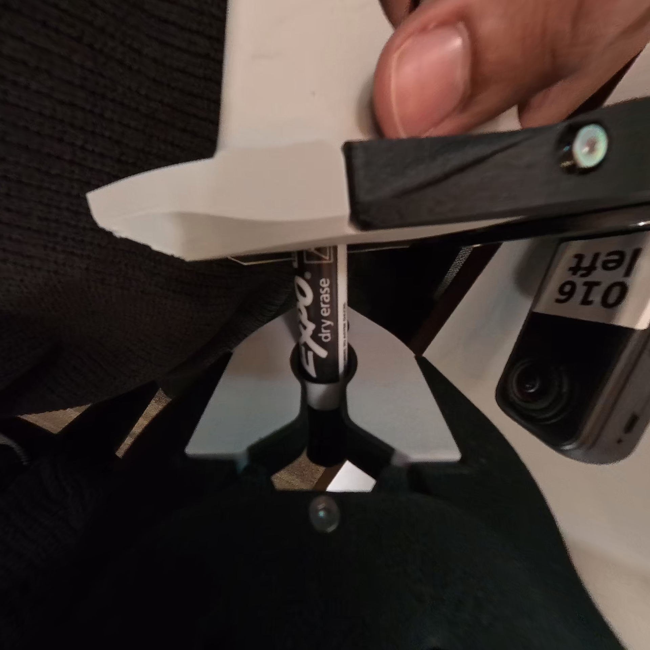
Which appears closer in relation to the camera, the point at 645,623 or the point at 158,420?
the point at 158,420

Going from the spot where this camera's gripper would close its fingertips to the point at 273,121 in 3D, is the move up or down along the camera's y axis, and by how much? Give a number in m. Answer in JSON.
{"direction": "up", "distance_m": 0.033}

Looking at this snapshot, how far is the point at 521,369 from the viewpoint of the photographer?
114mm

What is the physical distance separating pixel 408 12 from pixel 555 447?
14.0cm

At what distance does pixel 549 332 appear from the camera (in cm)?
10.7

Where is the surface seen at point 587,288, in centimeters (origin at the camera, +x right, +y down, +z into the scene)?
(9.4, -1.3, 9.7)

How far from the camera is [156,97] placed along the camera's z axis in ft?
0.30

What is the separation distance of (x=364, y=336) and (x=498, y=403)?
7.1 cm

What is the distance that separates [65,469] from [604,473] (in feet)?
1.29

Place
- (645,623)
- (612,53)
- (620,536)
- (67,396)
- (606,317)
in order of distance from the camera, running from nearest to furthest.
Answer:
(612,53) → (606,317) → (67,396) → (620,536) → (645,623)

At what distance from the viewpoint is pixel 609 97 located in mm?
108

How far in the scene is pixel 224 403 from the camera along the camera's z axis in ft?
0.25

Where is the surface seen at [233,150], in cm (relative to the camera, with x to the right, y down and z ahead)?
(-1.6, -3.1, 4.9)

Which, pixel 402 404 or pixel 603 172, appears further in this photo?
pixel 402 404

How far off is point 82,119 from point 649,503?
0.35 meters

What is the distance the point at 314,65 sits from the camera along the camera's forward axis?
0.172 feet

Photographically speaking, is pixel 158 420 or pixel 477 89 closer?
pixel 477 89

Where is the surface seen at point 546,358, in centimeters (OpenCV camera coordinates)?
(8.6, 1.3, 10.5)

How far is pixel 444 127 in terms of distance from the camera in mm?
54

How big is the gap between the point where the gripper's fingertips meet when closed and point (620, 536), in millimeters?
267

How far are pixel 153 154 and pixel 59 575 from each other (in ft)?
0.93

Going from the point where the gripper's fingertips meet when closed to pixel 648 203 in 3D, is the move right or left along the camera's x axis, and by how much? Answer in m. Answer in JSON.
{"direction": "right", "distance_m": 0.068}

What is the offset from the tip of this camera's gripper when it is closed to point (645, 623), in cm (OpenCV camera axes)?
(26.3, 25.2, 7.8)

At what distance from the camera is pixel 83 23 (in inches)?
3.02

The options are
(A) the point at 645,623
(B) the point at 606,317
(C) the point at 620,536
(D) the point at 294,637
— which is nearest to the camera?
(D) the point at 294,637

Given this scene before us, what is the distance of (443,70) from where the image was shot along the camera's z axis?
48 mm

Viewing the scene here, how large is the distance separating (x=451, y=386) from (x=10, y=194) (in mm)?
155
